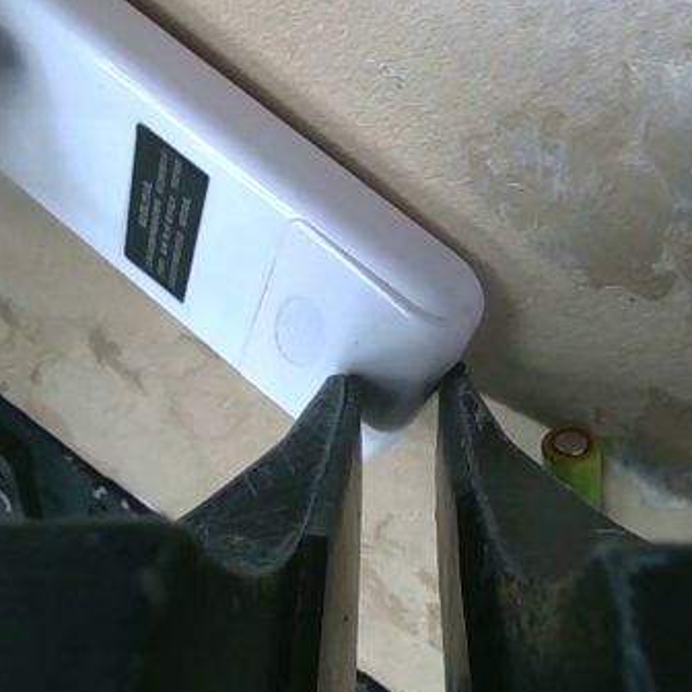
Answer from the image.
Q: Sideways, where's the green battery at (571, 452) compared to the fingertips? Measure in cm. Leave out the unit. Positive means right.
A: +3.0
